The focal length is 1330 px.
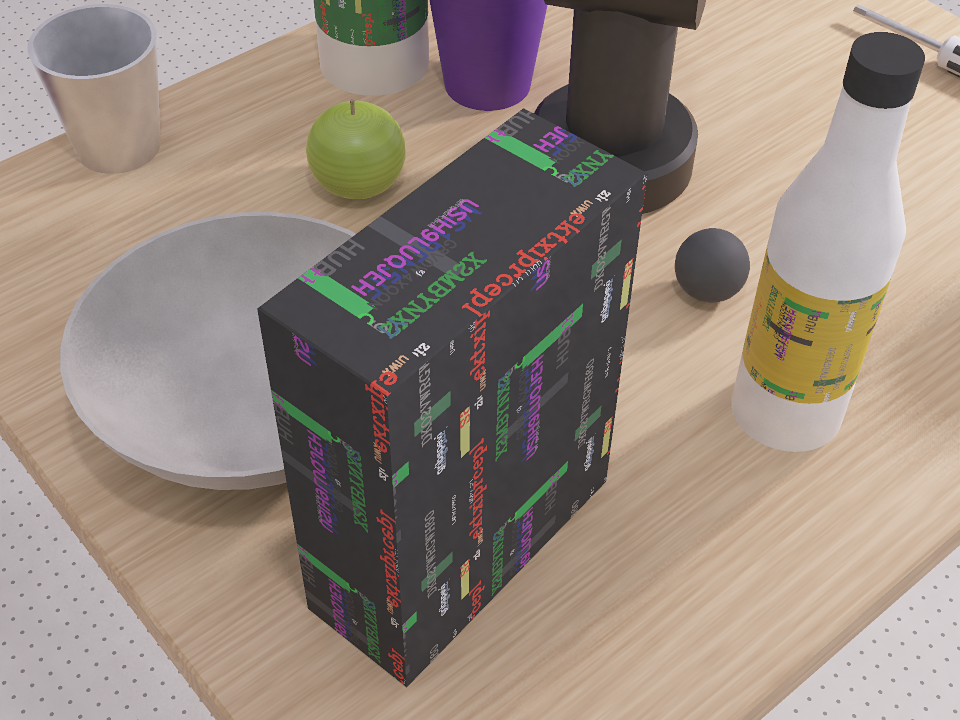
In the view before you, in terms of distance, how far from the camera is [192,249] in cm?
74.1

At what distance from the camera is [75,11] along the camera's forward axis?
2.700ft

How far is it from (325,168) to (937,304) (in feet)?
1.212

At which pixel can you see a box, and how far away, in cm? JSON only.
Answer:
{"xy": [454, 385], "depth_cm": 49.1}

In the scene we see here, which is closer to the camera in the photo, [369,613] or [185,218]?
[369,613]

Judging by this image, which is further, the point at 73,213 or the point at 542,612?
the point at 73,213

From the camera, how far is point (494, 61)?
855 millimetres

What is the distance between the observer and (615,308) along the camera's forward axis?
57.8 cm

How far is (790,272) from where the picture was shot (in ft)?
2.030

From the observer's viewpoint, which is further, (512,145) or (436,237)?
(512,145)

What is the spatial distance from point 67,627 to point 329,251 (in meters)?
0.985

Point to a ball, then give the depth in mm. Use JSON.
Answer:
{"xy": [712, 265], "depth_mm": 744}

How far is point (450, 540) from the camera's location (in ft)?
1.847

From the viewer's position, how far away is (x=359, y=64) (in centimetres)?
88.3

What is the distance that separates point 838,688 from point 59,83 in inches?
44.13

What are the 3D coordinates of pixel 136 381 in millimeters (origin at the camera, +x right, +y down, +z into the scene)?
(-184, 12, 713)

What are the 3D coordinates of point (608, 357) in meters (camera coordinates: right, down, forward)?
(0.058, -0.001, 0.601)

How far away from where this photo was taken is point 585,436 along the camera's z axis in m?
0.629

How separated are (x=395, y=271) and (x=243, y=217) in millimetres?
270
